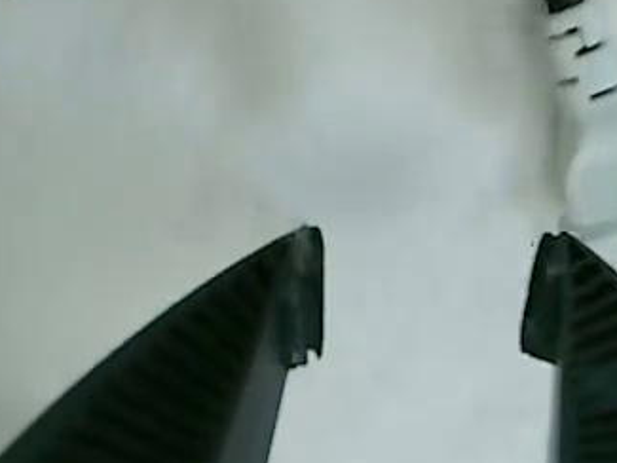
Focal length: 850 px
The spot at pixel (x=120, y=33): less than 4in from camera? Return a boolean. false
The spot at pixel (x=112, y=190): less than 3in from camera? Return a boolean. false
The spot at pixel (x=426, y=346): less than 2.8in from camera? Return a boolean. false
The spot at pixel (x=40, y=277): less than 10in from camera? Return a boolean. true
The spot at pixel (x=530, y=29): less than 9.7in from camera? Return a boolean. true
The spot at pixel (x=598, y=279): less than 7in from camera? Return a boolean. true
